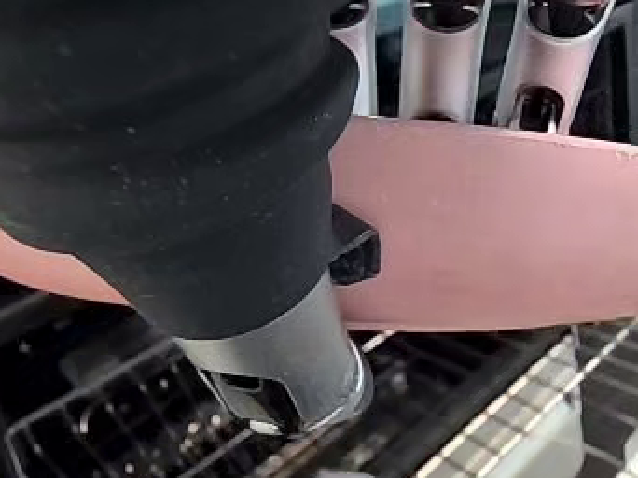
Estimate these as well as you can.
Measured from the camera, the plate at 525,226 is 4.3in away.
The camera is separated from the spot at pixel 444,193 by 4.0in.
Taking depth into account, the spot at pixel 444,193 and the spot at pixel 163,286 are 2.1in apart.
